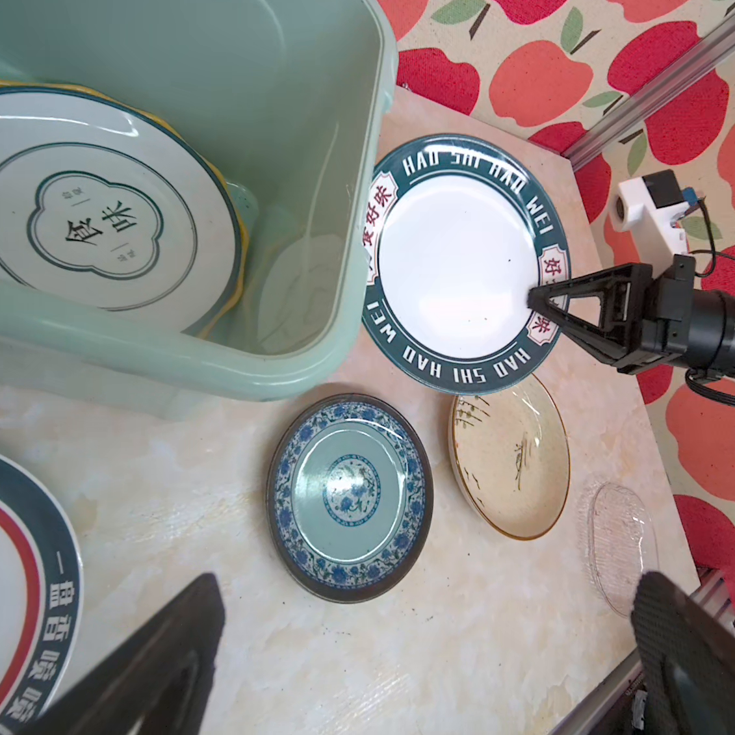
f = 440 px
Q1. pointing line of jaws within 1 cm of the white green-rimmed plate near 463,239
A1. nope

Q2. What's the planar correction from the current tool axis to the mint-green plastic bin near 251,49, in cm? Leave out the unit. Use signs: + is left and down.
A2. [11.6, -12.1]

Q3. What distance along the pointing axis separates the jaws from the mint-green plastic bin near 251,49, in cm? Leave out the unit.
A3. 28.5

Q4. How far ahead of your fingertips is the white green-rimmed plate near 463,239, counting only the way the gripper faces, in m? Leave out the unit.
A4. 0.273

